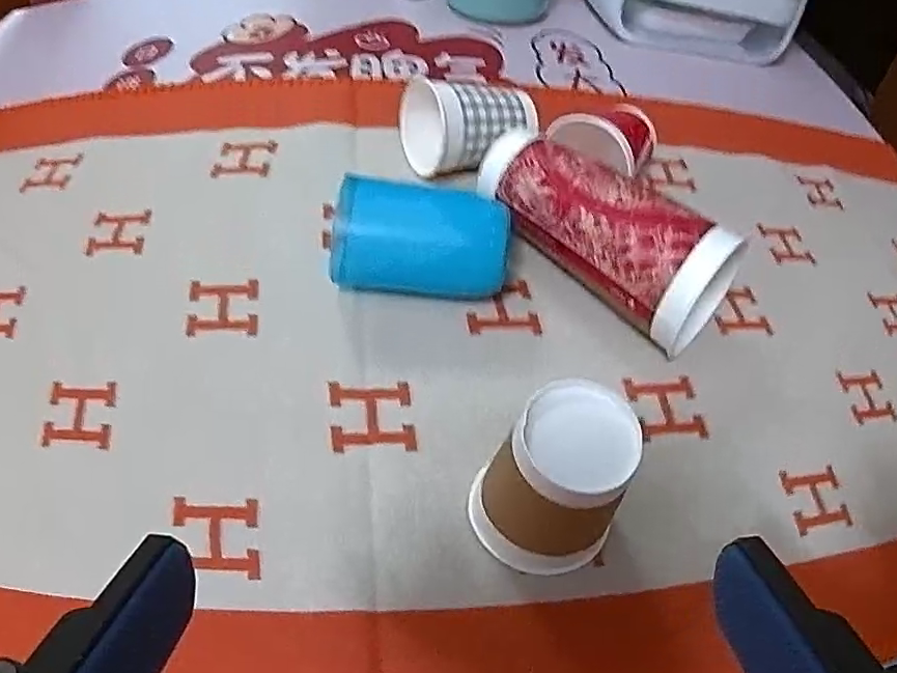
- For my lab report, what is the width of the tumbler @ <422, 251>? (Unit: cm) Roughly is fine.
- 7 centimeters
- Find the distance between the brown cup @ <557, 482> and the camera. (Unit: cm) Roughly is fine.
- 26 centimeters
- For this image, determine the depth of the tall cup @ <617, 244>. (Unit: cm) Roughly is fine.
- 38 centimeters
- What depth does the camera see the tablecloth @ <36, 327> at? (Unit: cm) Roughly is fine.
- 38 centimeters
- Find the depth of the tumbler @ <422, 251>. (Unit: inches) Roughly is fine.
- 15 inches
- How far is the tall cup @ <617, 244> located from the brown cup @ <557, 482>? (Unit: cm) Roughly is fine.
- 18 centimeters
